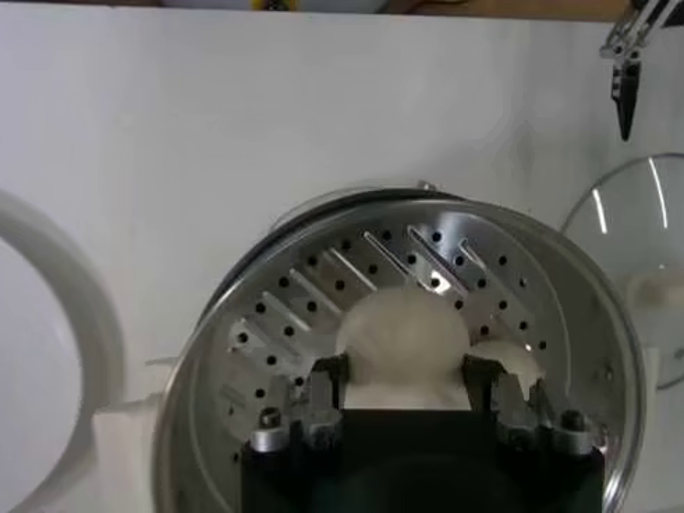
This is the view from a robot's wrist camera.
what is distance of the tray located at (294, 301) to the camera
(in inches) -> 12.0
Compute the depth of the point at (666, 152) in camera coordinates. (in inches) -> 18.9
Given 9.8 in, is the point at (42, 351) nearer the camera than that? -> no
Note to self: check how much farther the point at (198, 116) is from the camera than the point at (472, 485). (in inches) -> 11.6
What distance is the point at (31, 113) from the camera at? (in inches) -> 15.7
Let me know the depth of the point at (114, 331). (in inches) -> 17.3
